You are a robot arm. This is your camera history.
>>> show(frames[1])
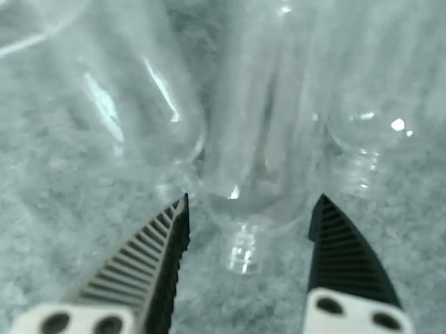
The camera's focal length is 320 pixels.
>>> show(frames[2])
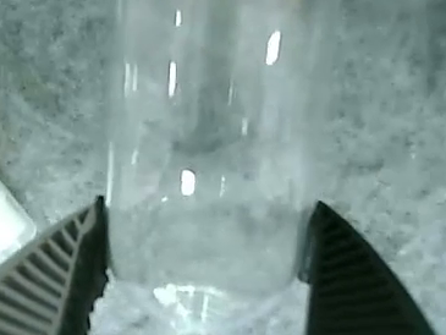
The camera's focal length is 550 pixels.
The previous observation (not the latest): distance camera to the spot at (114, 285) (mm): 85
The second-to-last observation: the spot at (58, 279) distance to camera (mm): 147
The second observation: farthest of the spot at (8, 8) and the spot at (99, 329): spot at (99, 329)
